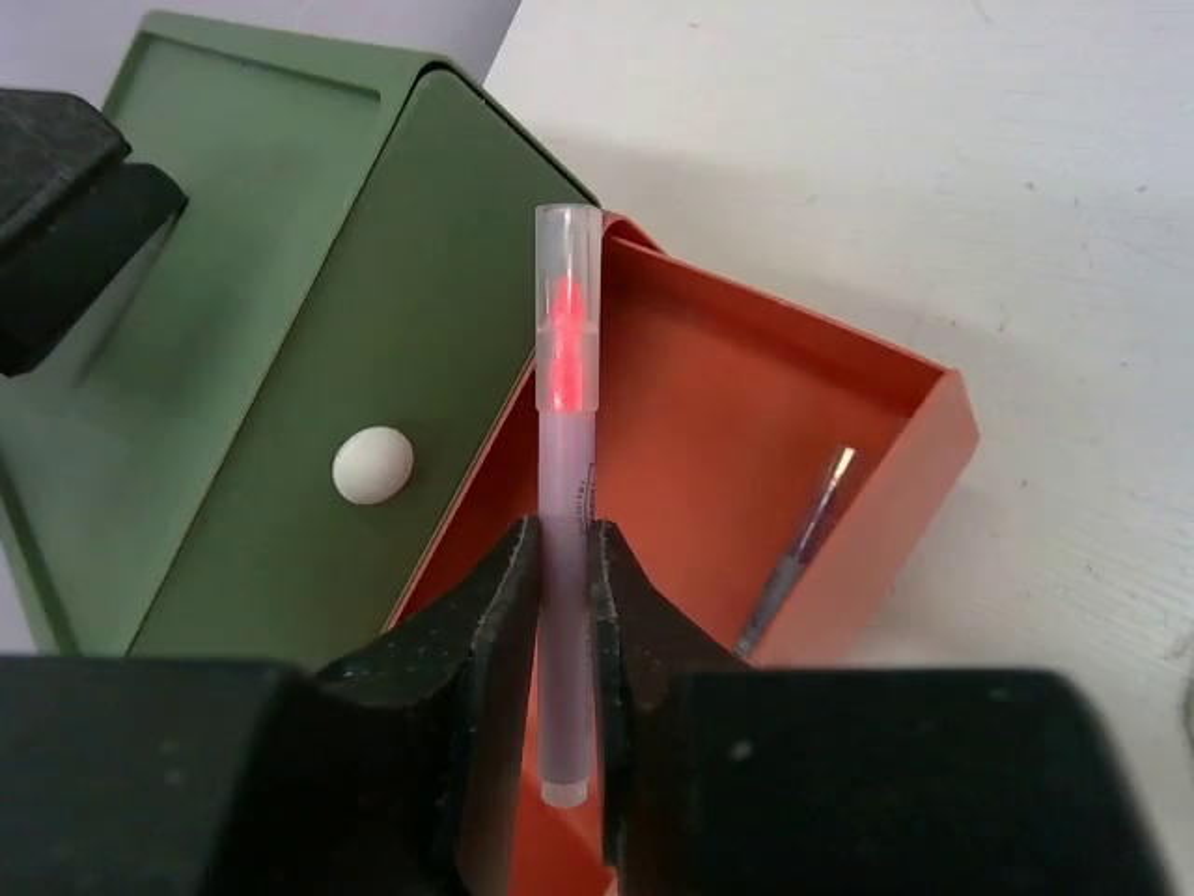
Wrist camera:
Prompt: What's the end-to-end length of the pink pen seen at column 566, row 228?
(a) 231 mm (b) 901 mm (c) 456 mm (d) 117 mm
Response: d

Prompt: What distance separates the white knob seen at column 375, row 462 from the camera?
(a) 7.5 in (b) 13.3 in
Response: a

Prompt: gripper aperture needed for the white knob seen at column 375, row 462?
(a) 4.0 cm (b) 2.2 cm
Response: b

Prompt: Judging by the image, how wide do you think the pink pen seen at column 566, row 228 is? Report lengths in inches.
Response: 0.4 in

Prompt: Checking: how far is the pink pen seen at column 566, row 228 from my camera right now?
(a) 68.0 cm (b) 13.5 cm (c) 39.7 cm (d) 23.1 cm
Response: b

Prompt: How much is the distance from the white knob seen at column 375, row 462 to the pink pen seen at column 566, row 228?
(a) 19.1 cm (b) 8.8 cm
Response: b

